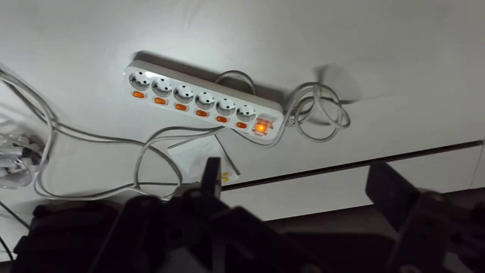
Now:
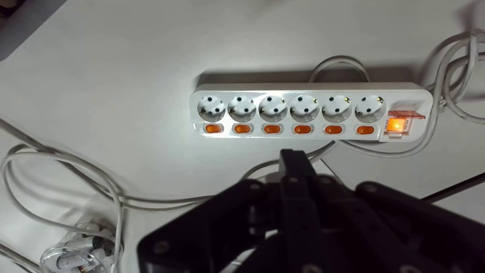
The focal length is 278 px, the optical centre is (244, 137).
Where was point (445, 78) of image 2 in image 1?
[298, 106]
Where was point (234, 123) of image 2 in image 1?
[154, 95]
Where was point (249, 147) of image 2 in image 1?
[165, 113]
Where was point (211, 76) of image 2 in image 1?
[146, 56]
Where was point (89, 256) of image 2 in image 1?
[18, 161]
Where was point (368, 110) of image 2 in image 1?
[247, 112]
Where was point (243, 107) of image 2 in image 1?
[164, 86]
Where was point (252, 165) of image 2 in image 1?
[163, 126]
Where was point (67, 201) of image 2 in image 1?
[4, 114]
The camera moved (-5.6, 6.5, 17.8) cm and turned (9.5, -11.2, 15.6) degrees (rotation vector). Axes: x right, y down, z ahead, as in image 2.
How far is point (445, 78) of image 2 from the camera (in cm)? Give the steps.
Match in image 1: (298, 106)
Lens distortion: small
Without the rotation = (298, 106) rotated by (-9.5, 11.2, -15.6) degrees = (351, 130)
Disparity in x = 351 − 445 = -94 px
Pixels from centre = 351 − 244 = 107 px
Depth = (focal length × move right − pixels from centre × move ahead) / disparity = (278 × (-5.6) − 107 × 17.8) / (-94) = (-1556.8 − 1904.6) / (-94) = -3461.4 / (-94) = 36.8 cm
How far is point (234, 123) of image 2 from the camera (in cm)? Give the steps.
Match in image 1: (154, 95)
Lens distortion: small
Without the rotation = (154, 95) rotated by (-9.5, 11.2, -15.6) degrees = (210, 159)
Disparity in y = 159 − 123 = 36 px
Pixels from centre = 159 − 137 = 22 px
Depth = (focal length × move down − pixels from centre × move ahead) / disparity = (278 × 6.5 − 22 × 17.8) / 36 = (1807 − 391.6) / 36 = 1415.4 / 36 = 39.3 cm
